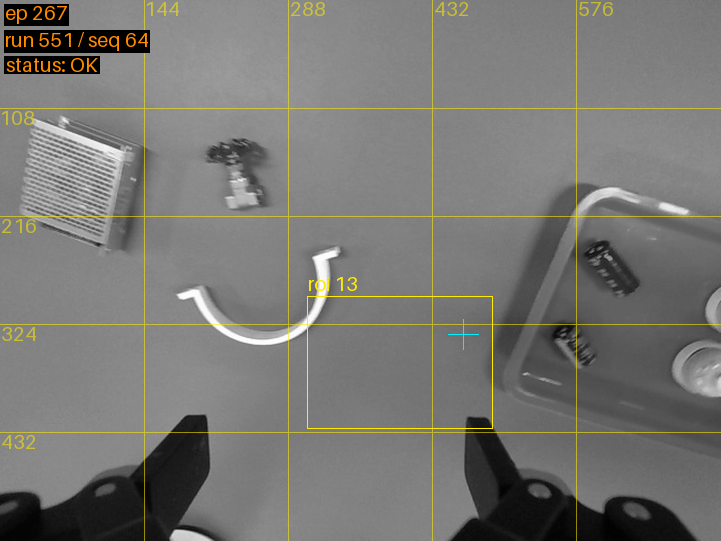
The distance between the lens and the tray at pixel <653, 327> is 52 cm.
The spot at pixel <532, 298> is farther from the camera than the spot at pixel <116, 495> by 41 cm.
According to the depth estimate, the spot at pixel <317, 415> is 57 cm from the camera.
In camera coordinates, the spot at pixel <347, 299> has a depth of 53 cm.
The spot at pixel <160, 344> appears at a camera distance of 56 cm.
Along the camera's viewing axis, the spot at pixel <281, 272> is 53 cm out.
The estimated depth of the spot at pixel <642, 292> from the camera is 51 cm.
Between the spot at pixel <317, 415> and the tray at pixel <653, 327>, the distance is 43 cm.
